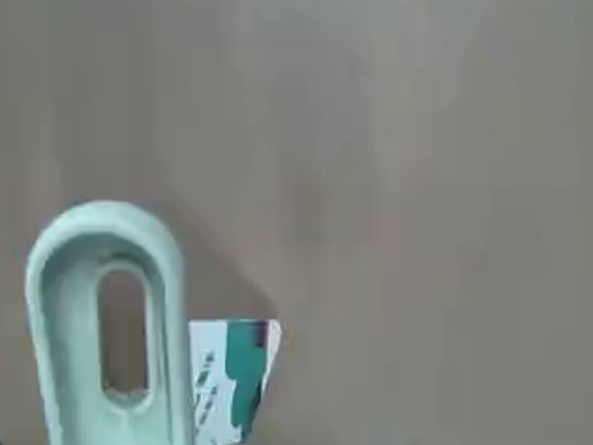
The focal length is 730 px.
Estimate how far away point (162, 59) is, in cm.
23.3
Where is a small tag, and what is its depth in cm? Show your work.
Pixel: (233, 353)
Opposite edges: (235, 320), (235, 444)
Size in pixels = 444 − 320 = 124 px
Physical size ≈ 4.1 cm
Distance = focal length × physical size ÷ size in pixels = 730 × 4.1 ÷ 124 = 24.1 cm
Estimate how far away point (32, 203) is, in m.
0.234
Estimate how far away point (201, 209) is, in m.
0.235
